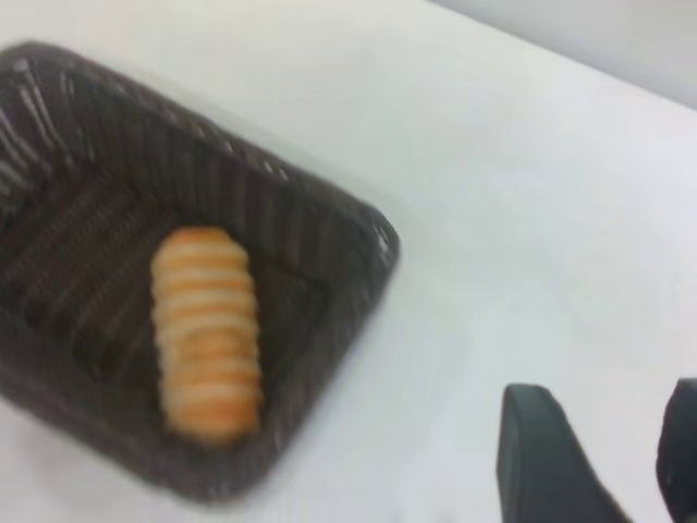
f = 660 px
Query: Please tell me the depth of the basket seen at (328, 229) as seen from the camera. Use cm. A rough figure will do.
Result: 41 centimeters
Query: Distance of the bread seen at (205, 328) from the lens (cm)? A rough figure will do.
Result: 39 centimeters
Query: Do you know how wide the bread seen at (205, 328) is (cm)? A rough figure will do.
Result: 6 centimeters
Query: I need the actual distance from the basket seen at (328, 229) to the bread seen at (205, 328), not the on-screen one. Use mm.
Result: 96 millimeters
